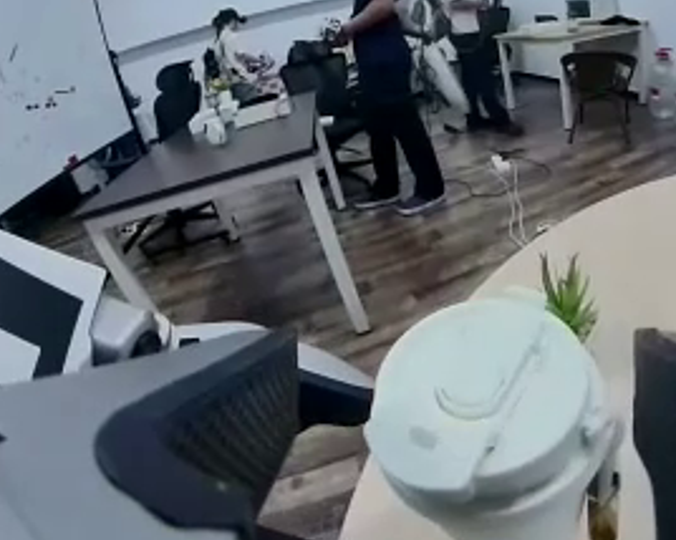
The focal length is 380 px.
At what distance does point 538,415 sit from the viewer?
10.8 cm

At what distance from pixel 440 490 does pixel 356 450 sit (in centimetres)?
110.9

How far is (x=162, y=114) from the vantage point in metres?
2.00

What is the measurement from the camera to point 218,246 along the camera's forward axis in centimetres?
231.5

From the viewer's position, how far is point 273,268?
198.5 centimetres

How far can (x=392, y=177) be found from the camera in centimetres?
208.3

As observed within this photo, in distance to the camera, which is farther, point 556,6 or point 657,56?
point 556,6

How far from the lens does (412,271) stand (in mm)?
1672

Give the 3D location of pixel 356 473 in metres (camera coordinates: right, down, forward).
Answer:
(0.029, 0.556, 1.065)

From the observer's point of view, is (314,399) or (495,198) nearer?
(314,399)

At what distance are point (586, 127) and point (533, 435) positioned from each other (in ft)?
9.34

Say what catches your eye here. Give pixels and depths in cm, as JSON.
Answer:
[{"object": "white lid", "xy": [485, 399], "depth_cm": 11.7}]

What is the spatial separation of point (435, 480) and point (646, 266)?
1.285ft

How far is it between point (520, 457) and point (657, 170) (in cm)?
230.1

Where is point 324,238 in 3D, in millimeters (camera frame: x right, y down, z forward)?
(-44, -95, 1213)

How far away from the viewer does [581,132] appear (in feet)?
7.04

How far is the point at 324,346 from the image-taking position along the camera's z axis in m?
1.49

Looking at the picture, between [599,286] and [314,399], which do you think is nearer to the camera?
[314,399]
